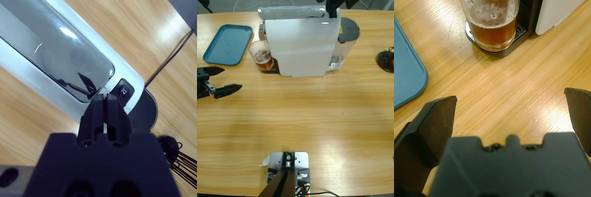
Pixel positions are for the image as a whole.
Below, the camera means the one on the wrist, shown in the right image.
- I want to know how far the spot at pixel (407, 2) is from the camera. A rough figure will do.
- 29 centimeters
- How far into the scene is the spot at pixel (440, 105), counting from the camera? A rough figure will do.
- 10 centimeters
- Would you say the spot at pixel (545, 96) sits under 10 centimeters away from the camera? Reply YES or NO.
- NO
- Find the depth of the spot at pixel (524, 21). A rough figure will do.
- 22 centimeters
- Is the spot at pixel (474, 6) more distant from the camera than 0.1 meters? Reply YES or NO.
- YES
